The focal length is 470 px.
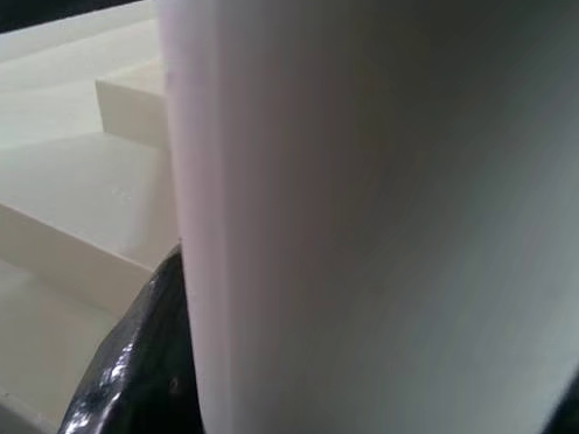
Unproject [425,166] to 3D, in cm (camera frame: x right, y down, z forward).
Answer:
(1.3, -0.5, 4.7)

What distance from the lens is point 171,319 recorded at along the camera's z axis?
63 mm

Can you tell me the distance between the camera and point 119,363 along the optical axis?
0.192ft

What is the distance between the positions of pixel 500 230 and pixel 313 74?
1.00 inches

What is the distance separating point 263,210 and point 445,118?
2.1 centimetres

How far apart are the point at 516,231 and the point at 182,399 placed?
0.04 metres

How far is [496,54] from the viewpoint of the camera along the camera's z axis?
0.04m

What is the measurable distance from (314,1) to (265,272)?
2.9 centimetres

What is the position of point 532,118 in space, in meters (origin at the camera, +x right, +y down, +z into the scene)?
(0.023, -0.010, 0.045)

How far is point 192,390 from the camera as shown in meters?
0.06

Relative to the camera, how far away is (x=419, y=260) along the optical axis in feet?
0.17

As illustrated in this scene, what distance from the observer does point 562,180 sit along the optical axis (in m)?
0.05

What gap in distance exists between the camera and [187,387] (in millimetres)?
61

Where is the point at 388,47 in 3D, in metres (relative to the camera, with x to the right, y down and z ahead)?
(0.009, -0.016, 0.043)

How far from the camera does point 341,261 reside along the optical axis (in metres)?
0.05

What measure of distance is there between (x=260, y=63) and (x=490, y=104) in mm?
23

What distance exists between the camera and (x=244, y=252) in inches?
2.20
